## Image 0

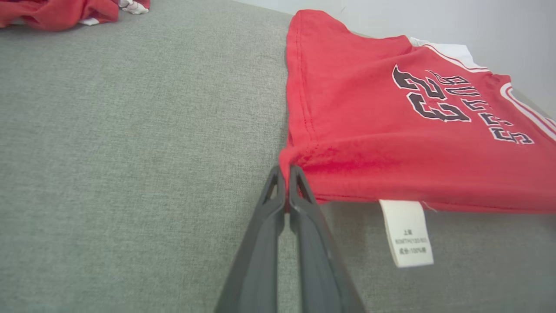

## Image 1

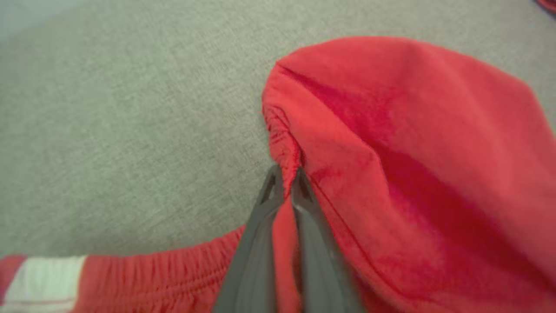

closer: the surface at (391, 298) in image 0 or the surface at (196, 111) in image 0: The surface at (391, 298) in image 0.
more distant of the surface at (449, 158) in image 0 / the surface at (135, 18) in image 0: The surface at (135, 18) in image 0.
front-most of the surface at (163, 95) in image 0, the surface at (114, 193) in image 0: The surface at (114, 193) in image 0.
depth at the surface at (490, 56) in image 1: 13.0 cm.
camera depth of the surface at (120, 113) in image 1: 9.6 cm.
